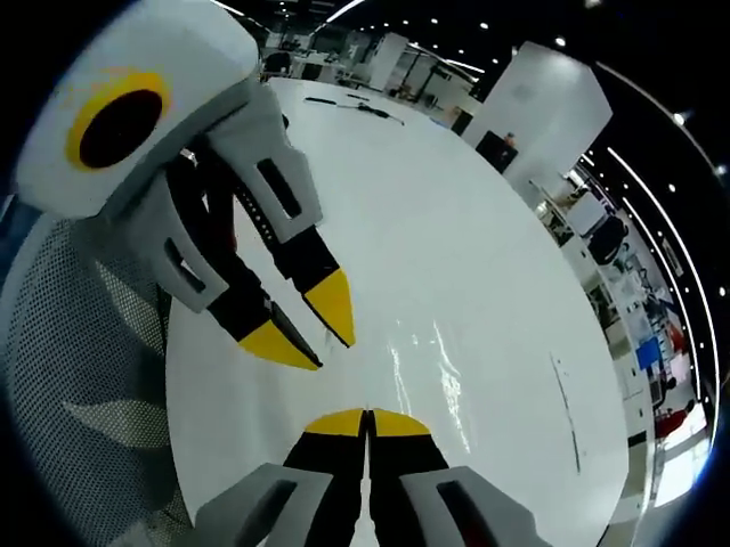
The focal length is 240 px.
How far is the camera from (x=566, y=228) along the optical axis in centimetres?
248.1

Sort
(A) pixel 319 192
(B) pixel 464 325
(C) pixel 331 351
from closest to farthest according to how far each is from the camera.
1. (C) pixel 331 351
2. (B) pixel 464 325
3. (A) pixel 319 192

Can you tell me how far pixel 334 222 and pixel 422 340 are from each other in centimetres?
19.4

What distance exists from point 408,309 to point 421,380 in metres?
0.087

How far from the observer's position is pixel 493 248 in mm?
472

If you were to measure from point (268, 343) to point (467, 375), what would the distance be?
245 millimetres

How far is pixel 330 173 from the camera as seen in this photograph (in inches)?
15.49

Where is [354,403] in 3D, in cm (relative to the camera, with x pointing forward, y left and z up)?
(20.3, 1.1, -10.6)

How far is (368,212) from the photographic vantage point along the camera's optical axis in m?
0.366

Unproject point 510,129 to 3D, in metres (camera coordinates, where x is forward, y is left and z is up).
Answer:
(1.620, -1.384, 1.531)

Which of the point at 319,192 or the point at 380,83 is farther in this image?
the point at 380,83

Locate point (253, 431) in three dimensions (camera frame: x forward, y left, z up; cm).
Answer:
(15.7, 9.2, -11.7)

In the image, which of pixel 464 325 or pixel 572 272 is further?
pixel 572 272

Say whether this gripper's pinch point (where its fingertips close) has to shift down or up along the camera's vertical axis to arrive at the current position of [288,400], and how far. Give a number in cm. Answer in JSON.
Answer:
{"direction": "down", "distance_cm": 4.1}

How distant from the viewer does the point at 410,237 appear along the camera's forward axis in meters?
0.370

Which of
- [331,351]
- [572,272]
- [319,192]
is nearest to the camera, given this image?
[331,351]

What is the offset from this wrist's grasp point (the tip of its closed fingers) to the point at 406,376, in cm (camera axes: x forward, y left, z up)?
(10.9, -3.1, -3.6)

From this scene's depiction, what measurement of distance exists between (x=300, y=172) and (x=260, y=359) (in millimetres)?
168

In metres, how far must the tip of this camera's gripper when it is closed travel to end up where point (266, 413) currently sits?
0.114

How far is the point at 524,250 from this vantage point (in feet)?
1.842

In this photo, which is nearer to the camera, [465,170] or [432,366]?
[432,366]

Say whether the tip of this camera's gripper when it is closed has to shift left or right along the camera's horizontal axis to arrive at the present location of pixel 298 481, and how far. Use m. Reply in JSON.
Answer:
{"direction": "left", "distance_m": 0.029}

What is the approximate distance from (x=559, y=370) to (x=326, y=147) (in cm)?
67.5

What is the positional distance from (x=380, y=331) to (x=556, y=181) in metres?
2.424

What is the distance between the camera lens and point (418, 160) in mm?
604

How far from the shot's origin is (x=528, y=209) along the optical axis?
0.887m

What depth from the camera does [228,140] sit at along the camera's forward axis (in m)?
0.065
